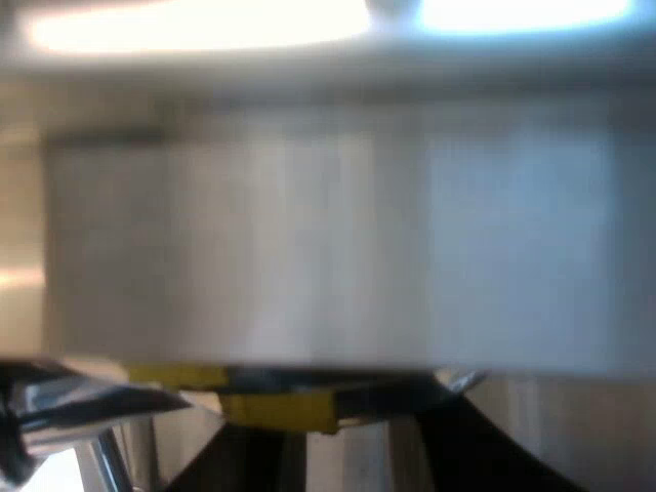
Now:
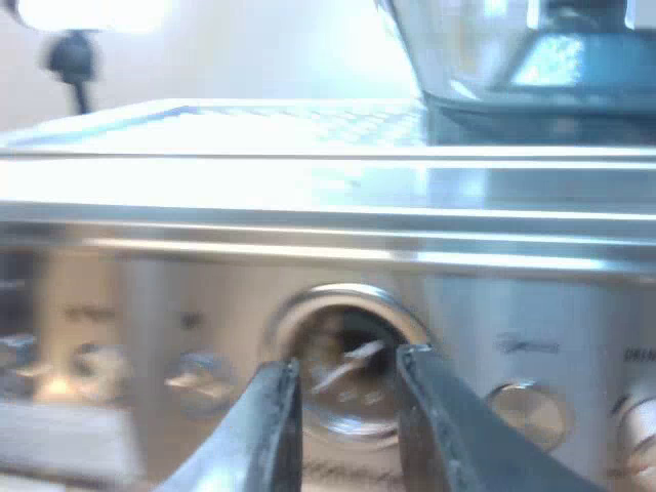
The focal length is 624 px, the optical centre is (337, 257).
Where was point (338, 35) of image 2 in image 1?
out of view
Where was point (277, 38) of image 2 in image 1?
out of view
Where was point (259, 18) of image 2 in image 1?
out of view
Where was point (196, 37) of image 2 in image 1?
out of view
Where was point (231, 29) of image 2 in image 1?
out of view
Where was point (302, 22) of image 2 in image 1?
out of view
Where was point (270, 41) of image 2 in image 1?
out of view
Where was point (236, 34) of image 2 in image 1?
out of view
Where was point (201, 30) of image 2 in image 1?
out of view
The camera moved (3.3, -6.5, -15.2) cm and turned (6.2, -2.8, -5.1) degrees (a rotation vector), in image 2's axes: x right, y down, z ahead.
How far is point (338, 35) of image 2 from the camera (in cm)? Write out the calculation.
In image 1: out of view, so can't triangulate
Estimated depth ≈ 75.8 cm
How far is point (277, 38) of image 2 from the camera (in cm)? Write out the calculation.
In image 1: out of view, so can't triangulate
Estimated depth ≈ 77.3 cm
